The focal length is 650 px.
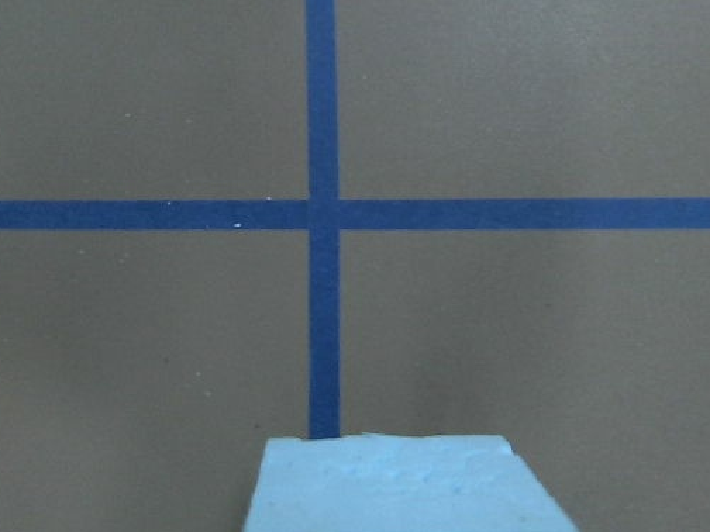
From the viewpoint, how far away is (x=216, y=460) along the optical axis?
210mm

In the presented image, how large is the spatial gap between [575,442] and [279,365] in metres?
0.096

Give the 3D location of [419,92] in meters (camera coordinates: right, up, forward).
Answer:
(0.021, 0.057, 0.213)

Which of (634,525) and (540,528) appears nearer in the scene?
(540,528)

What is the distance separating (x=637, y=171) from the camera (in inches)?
8.22

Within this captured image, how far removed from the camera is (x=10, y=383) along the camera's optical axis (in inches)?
8.41

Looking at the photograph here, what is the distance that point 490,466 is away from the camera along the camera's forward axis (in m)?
0.158

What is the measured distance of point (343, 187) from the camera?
0.212 metres

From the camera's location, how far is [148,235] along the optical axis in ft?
0.703

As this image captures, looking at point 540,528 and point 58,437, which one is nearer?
point 540,528

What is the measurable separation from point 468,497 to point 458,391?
0.221 feet

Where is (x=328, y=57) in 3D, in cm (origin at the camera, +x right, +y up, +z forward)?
(-0.9, 7.0, 21.4)

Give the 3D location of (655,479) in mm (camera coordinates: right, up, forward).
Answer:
(93, -66, 205)

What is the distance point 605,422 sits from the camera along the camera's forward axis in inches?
8.11

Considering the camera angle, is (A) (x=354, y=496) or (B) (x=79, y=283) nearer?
(A) (x=354, y=496)

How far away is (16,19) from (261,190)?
0.105m

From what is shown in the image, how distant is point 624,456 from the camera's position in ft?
0.674

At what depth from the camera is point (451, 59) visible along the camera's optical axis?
213 mm

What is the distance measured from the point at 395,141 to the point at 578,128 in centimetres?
5.9

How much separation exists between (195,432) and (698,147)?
18.5 cm

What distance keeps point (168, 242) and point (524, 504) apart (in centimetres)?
13.6
